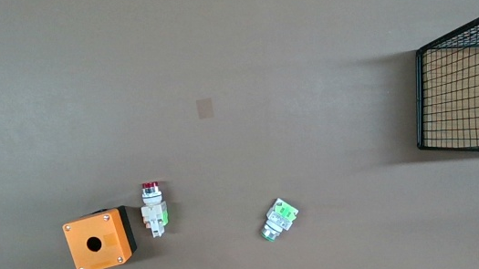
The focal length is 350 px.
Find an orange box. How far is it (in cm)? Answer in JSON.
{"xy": [99, 237], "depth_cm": 50.4}
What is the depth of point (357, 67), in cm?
55.3
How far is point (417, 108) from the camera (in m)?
0.563
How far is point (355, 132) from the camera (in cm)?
56.4
